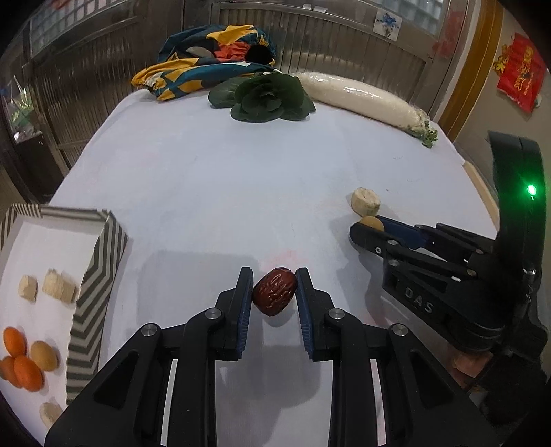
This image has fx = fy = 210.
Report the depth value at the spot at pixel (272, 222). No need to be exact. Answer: About 18 cm from the camera.
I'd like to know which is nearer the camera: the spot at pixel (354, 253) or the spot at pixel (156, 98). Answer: Looks like the spot at pixel (354, 253).
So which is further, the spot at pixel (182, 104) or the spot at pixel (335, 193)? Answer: The spot at pixel (182, 104) is deeper.
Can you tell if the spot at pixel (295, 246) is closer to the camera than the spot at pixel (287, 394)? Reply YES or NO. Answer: NO
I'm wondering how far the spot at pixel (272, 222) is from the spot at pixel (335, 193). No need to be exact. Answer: Around 8 cm.
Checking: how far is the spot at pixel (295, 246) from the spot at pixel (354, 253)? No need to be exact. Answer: ~5 cm
